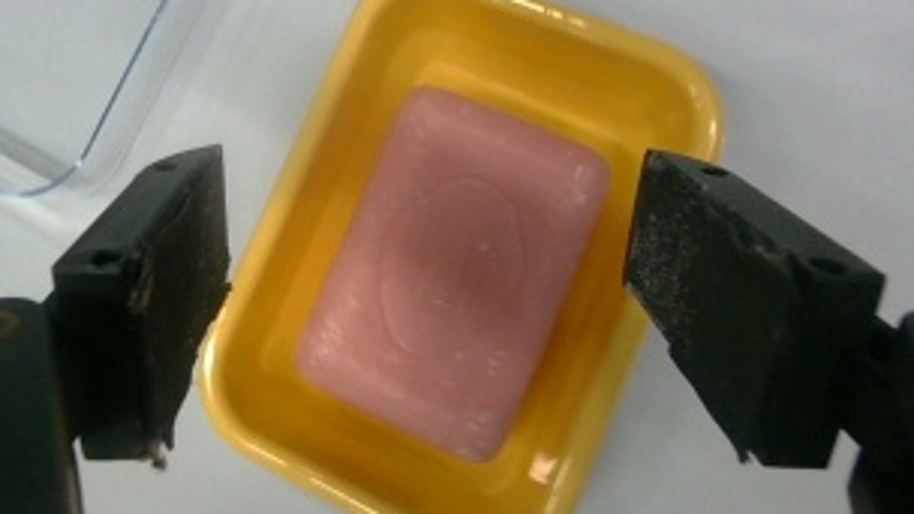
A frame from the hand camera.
Is the pink soap bar small enough across to fit a 11 centimeters opening? Answer yes or no. Yes.
How long is it, the pink soap bar in cm? Roughly is fine. 7 centimeters.
Which of the yellow dish and the pink soap bar is at the front, depth-wise? The pink soap bar.
Estimate the real-world distance between the pink soap bar near x=455, y=266 and the yellow dish near x=455, y=34. Answer in cm. Roughly is fine. 6 centimeters.
